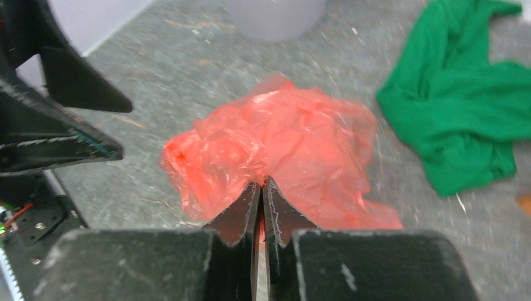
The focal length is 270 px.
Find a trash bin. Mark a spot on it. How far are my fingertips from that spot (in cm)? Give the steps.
Where the fingertips would meet: pixel (261, 182), depth ≈ 15.0 cm
Trash bin: pixel (270, 20), depth ≈ 46.5 cm
Ahead = object depth - fingertip depth = 46.5 - 15.0 = 31.5 cm
Right of the fingertips ≈ 1.2 cm
Down from the fingertips ≈ -24.2 cm
Straight-line distance = √(ahead² + right² + down²) = √(31.5² + 1.2² + (-24.2)²) = 39.7 cm
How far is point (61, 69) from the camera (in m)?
0.254
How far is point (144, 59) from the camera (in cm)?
56.5
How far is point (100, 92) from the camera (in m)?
0.276
